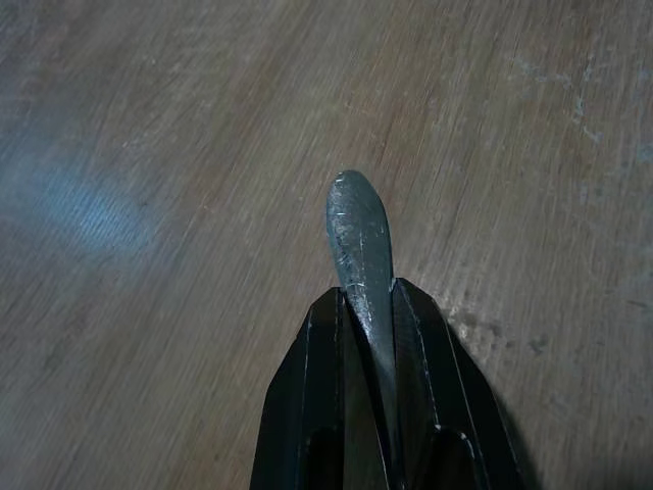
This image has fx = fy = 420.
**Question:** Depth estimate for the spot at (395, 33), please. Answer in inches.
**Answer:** That's 6.6in.

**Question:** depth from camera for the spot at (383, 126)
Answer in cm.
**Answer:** Close to 15.1cm.

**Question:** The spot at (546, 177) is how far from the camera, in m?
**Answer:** It's roughly 0.126m from the lens.

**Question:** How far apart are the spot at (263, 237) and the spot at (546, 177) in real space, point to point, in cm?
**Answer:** They're about 9.2cm apart.

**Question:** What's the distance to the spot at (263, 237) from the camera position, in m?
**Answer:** 0.145m from the camera.

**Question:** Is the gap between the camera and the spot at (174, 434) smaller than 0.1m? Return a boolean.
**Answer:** false

